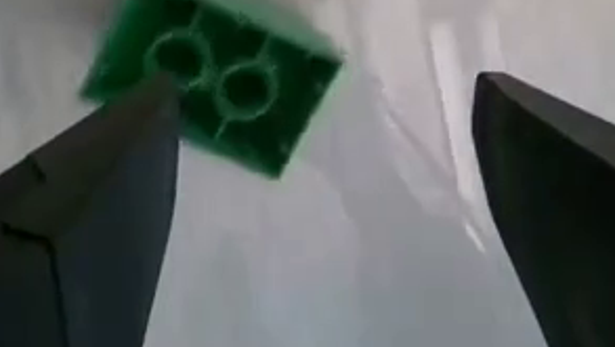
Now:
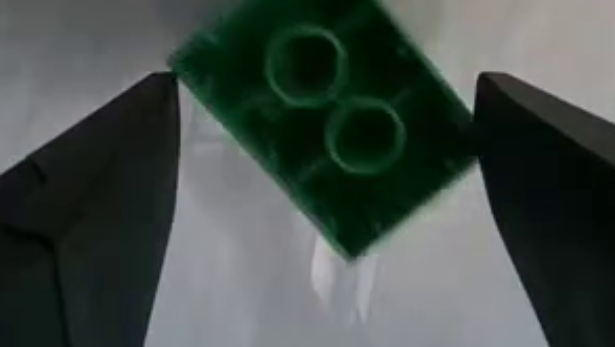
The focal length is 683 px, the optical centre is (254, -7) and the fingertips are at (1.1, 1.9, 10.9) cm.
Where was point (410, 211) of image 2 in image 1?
[299, 134]
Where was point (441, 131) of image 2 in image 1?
[304, 65]
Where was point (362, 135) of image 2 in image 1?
[246, 91]
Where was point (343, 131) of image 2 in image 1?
[227, 95]
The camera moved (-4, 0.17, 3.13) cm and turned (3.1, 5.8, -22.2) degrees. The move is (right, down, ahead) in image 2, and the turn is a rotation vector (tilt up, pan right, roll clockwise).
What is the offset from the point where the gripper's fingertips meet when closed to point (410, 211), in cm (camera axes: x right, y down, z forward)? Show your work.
In image 1: (299, 134)
Lens distortion: small
With the camera's turn undone = (299, 134) rotated by (-3.1, -5.8, 22.2) degrees = (167, 166)
Disparity in x = 167 - 410 = -243 px
Pixels from centre = 167 - 254 = -87 px
Depth = (focal length × move right - pixels from centre × move ahead) / disparity = (683 × (-4) - (-87) × 3.13) / (-243) = (-2732 - (-272.31)) / (-243) = -2459.69 / (-243) = 10.1 cm
Right of the camera = (x - centre x) × depth / focal length = (410 - 254) × 10.1 / 683 = 2.3 cm
Down from the camera = (y - centre y) × depth / focal length = (211 - (-7)) × 10.1 / 683 = 3.2 cm
Offset = (right, down, depth) - fingertips = (2.3, 3.2, 10.1) - (1.1, 1.9, 10.9) = (1.2, 1.3, -0.8) cm
If I closed now, would that point be between the fingertips? maybe
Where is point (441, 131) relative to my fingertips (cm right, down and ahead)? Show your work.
In image 1: (304, 65)
Lens distortion: small
With the camera's turn undone = (304, 65) rotated by (-3.1, -5.8, 22.2) degrees = (198, 102)
Disparity in x = 198 - 441 = -243 px
Pixels from centre = 198 - 254 = -56 px
Depth = (focal length × move right - pixels from centre × move ahead) / disparity = (683 × (-4) - (-56) × 3.13) / (-243) = (-2732 - (-175.28)) / (-243) = -2556.72 / (-243) = 10.5 cm
Right of the camera = (x - centre x) × depth / focal length = (441 - 254) × 10.5 / 683 = 2.9 cm
Down from the camera = (y - centre y) × depth / focal length = (131 - (-7)) × 10.5 / 683 = 2.1 cm
Offset = (right, down, depth) - fingertips = (2.9, 2.1, 10.5) - (1.1, 1.9, 10.9) = (1.8, 0.2, -0.4) cm
If I closed now, would that point be between the fingertips? yes
